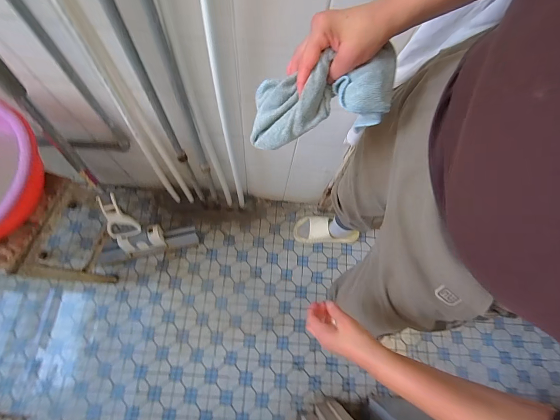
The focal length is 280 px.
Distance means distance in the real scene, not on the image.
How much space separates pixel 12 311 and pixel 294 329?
1082mm

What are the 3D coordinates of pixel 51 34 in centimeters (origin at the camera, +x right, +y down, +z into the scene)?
(-42.7, -33.0, 52.8)

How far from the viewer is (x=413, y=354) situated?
3.639 ft

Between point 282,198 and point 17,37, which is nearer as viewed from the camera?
point 17,37

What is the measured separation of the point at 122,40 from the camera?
1.589ft

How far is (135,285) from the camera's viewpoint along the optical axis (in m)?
1.102

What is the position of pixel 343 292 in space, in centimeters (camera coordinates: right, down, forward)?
(14.9, 19.4, 66.2)

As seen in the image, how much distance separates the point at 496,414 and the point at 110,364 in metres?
1.179

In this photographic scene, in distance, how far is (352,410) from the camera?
1029 millimetres

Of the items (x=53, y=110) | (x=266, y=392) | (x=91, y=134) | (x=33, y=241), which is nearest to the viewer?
(x=33, y=241)

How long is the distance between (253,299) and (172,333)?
1.063ft

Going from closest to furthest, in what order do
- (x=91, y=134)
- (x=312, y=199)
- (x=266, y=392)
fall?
(x=91, y=134) → (x=266, y=392) → (x=312, y=199)

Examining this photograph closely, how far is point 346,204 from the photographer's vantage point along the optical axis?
0.750m

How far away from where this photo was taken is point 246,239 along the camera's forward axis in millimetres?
1188

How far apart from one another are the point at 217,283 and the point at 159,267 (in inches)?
9.66

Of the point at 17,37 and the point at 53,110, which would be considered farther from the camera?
the point at 53,110

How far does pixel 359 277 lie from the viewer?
59.3cm

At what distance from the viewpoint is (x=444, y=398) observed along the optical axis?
12.48 inches

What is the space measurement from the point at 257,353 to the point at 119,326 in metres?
0.525

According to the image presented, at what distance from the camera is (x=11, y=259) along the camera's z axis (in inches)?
24.67

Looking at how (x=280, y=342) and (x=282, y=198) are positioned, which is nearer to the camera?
(x=280, y=342)

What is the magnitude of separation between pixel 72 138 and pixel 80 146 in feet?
0.130

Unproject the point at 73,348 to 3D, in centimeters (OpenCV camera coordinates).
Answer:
(-76.0, 50.7, 103.5)
